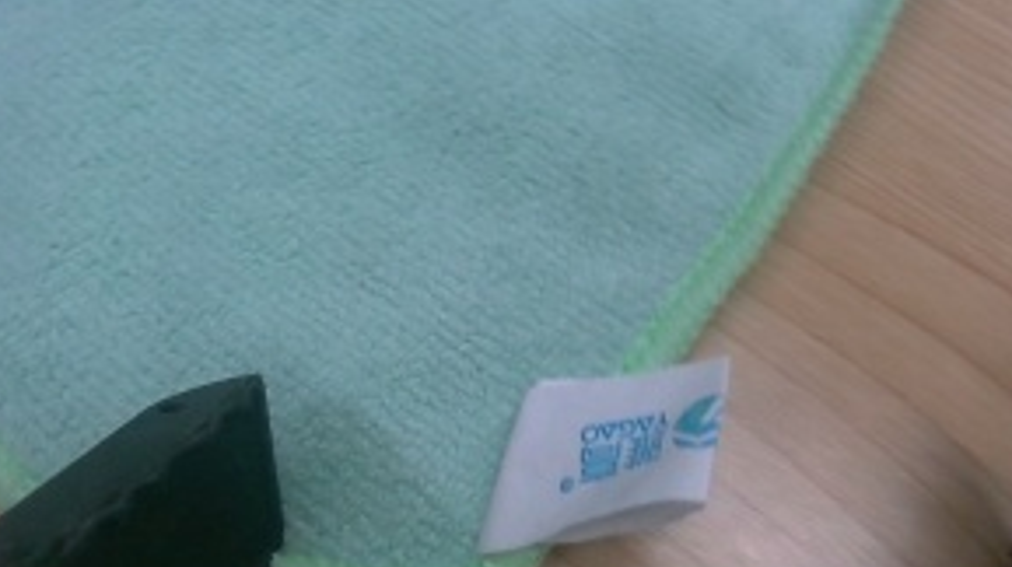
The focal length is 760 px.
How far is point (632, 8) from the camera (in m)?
0.134
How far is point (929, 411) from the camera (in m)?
0.106
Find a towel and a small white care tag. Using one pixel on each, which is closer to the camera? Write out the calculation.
Towel: pixel (393, 173), depth ~ 11.9 cm
Small white care tag: pixel (611, 456), depth ~ 9.5 cm
Comparison: 9.5 < 11.9
Answer: small white care tag
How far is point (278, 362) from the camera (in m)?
0.106
